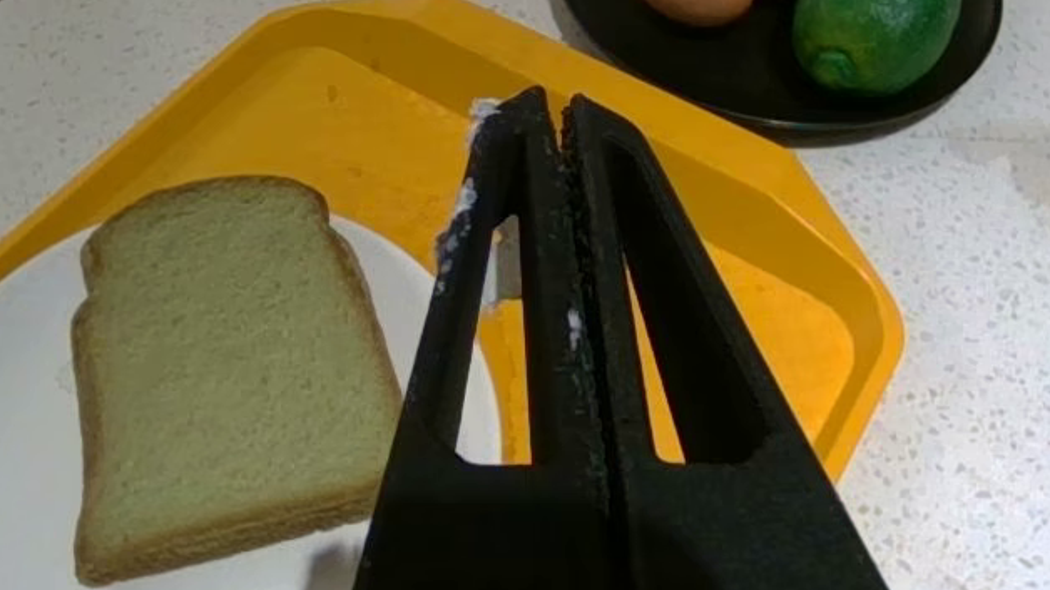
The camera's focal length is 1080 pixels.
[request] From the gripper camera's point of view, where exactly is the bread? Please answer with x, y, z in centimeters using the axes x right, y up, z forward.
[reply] (-7.5, -6.7, 35.4)
